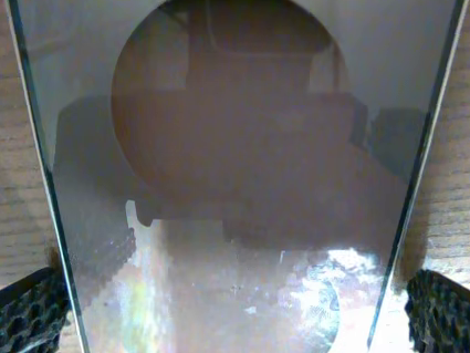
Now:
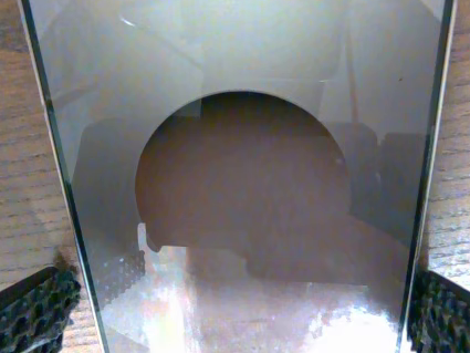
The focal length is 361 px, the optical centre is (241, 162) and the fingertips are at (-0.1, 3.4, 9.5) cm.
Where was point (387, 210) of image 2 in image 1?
[388, 145]
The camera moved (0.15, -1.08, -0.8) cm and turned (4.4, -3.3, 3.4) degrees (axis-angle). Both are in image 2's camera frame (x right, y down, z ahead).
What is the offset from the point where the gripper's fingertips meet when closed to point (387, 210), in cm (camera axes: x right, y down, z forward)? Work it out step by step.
In image 1: (388, 145)
Lens distortion: small
Without the rotation = (388, 145) rotated by (-4.4, 3.3, -3.4) degrees = (412, 163)
Disparity in y = 163 - 210 = -47 px
Pixels from centre = 163 - 162 = 1 px
Depth = (focal length * move down - pixels from centre * move ahead) / disparity = (361 * (-1.08) - 1 * (-0.8)) / (-47) = (-389.88 - (-0.8)) / (-47) = -389.08 / (-47) = 8.3 cm
Right of the camera = (x - centre x) * depth / focal length = (387 - 241) * 8.3 / 361 = 3.4 cm
Down from the camera = (y - centre y) * depth / focal length = (210 - 162) * 8.3 / 361 = 1.1 cm
From the fingertips = (right, down, depth) - fingertips = (3.4, 1.1, 8.3) - (-0.1, 3.4, 9.5) = (3.5, -2.3, -1.2) cm
Would the fingertips close on that exact spot? no
